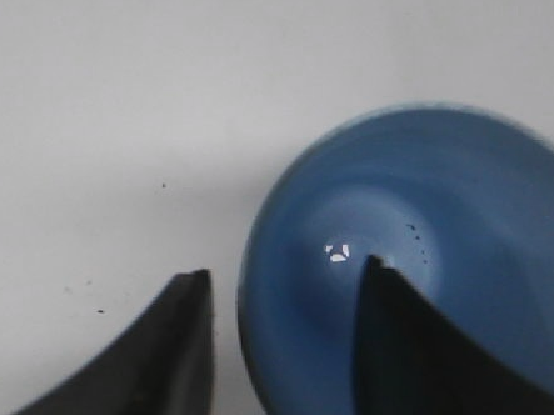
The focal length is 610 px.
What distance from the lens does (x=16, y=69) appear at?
18.8 cm

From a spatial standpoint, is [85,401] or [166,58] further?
[166,58]

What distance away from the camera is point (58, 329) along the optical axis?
0.612 ft

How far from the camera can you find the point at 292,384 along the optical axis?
16.4cm

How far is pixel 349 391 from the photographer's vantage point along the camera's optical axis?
173mm

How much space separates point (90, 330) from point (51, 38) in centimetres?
9.0

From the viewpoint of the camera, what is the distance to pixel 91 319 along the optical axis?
18.8 cm

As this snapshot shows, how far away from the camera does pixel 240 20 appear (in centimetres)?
19.4

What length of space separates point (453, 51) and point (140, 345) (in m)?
0.152

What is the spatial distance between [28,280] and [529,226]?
14.8cm

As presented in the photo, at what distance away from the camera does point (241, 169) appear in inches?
7.58

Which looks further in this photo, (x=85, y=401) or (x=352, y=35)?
(x=352, y=35)

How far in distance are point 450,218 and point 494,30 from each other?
0.217 ft

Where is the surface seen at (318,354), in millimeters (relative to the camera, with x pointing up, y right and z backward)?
(-44, 12, -186)

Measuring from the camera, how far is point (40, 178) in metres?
0.187

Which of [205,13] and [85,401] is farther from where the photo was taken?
[205,13]

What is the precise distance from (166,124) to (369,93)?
66mm

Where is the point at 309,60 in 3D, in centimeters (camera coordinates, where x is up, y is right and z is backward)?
(4.7, 1.0, -19.5)

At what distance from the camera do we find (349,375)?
180mm

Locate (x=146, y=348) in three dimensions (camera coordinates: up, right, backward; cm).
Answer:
(-2.0, -1.8, -8.8)
